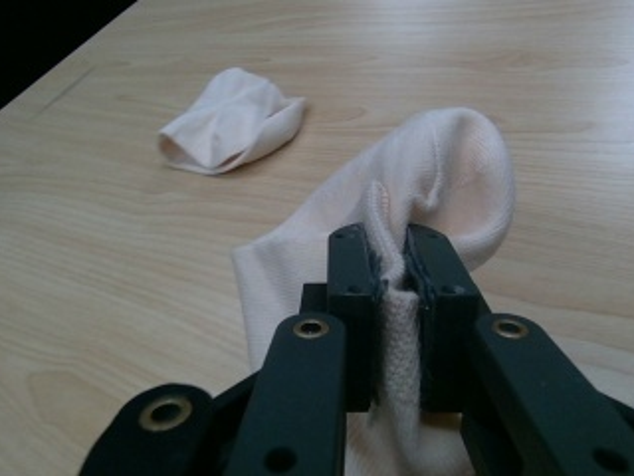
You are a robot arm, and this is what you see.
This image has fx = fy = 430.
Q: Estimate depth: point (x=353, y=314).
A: 74 mm
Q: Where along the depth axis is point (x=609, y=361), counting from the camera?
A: 147 mm
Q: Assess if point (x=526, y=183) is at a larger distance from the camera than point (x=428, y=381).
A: yes
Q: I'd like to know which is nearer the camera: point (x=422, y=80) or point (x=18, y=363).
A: point (x=18, y=363)
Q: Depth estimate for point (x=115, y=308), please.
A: 244 mm
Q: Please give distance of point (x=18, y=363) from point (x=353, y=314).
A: 241 mm
